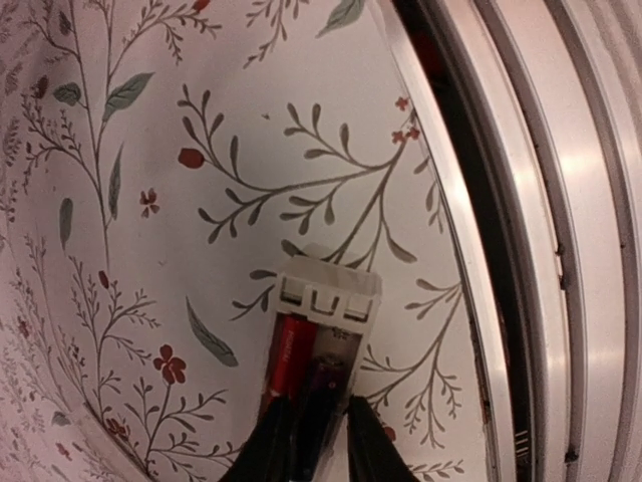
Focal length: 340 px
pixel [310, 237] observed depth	11.1 centimeters.
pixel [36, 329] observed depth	15.0 centimeters.
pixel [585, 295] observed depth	9.6 centimeters.
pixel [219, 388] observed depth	12.8 centimeters.
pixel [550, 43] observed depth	8.5 centimeters.
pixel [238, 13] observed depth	10.3 centimeters.
